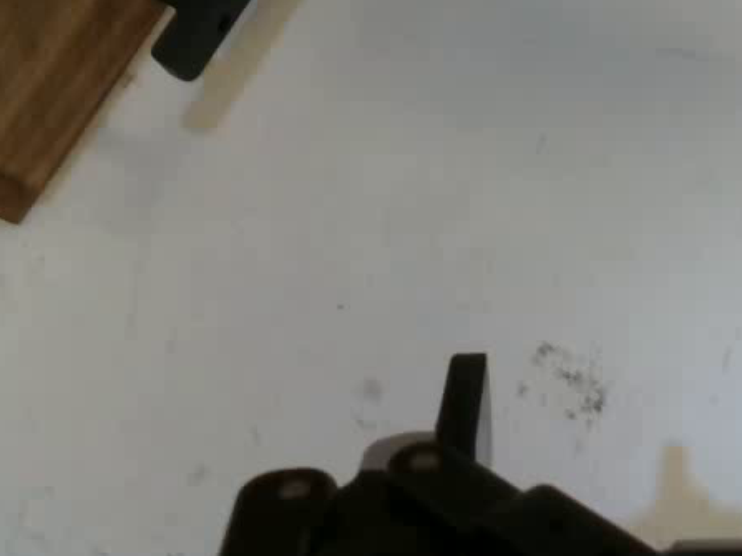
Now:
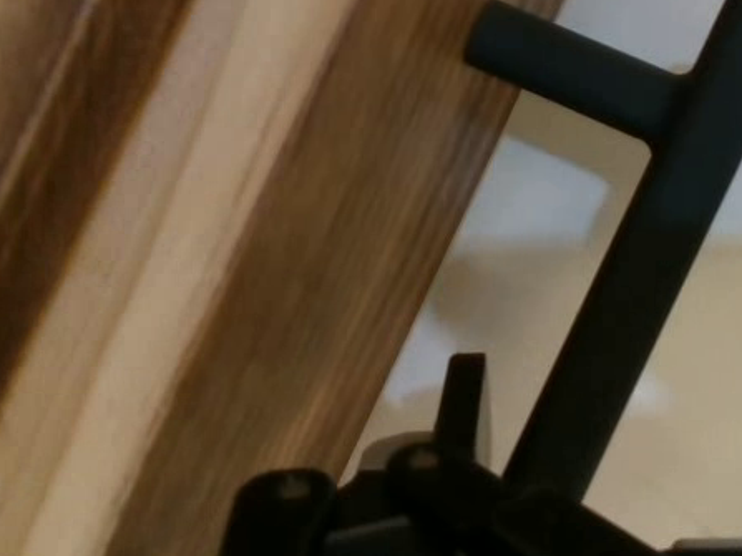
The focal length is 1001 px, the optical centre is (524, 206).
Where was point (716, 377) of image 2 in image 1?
out of view
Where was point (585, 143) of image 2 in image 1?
out of view
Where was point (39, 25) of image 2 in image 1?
out of view
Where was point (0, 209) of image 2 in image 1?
out of view
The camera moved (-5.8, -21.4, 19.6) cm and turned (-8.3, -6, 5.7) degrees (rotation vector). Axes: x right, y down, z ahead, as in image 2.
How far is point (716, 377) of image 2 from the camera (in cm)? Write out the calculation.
Same point in image 1: out of view, so can't triangulate
Depth by eye ≈ 24.0 cm
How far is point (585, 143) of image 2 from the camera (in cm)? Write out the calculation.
Same point in image 1: out of view, so can't triangulate
Depth by eye ≈ 25.3 cm
